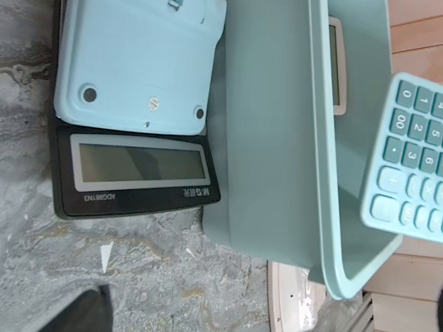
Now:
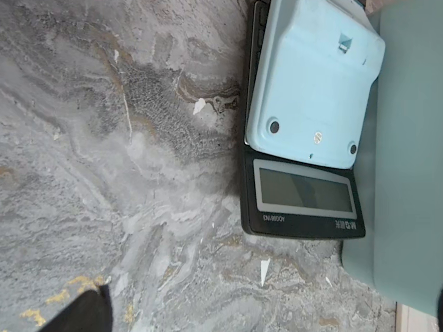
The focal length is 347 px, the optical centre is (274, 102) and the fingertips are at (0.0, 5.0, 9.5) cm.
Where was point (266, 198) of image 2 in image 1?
[89, 176]
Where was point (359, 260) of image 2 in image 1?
[218, 224]
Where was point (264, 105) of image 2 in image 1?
[73, 70]
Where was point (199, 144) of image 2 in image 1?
out of view
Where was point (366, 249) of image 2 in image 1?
[223, 213]
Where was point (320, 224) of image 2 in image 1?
[164, 196]
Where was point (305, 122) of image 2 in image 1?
[134, 88]
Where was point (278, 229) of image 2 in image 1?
[109, 208]
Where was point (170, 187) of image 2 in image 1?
out of view
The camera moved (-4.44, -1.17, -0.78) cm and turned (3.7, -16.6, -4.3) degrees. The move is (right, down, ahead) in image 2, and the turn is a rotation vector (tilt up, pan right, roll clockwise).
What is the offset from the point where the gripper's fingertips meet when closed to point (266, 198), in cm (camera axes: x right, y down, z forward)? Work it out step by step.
In image 1: (89, 176)
Lens distortion: small
With the camera's turn undone = (89, 176) rotated by (-3.7, 16.6, 4.3) degrees = (197, 182)
Parallax in x = 197 - 266 = -69 px
Pixels from centre = 197 - 274 = -77 px
Depth = (focal length × move right - pixels from centre × move ahead) / parallax = (347 × (-4.44) - (-77) × (-0.78)) / (-69) = (-1540.68 - 60.06) / (-69) = -1600.74 / (-69) = 23.2 cm
Right of the camera ≈ -0.5 cm
Down from the camera ≈ 6.0 cm
From the fingertips = (right, down, depth) - fingertips = (-0.5, 6.0, 23.2) - (0.0, 5.0, 9.5) = (-0.5, 1.0, 13.7) cm
Would closing now pinch that exact spot? no
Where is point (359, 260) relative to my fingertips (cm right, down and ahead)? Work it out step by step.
In image 1: (218, 224)
Lens distortion: small
With the camera's turn undone = (218, 224) rotated by (-3.7, 16.6, 4.3) degrees = (309, 248)
Parallax in x = 309 - 359 = -50 px
Pixels from centre = 309 - 274 = 35 px
Depth = (focal length × move right - pixels from centre × move ahead) / parallax = (347 × (-4.44) - 35 × (-0.78)) / (-50) = (-1540.68 - (-27.3)) / (-50) = -1513.38 / (-50) = 30.3 cm
Right of the camera ≈ 7.4 cm
Down from the camera ≈ 12.9 cm
From the fingertips = (right, down, depth) - fingertips = (7.4, 12.9, 30.3) - (0.0, 5.0, 9.5) = (7.4, 7.9, 20.8) cm
Would closing now pinch that exact spot? no
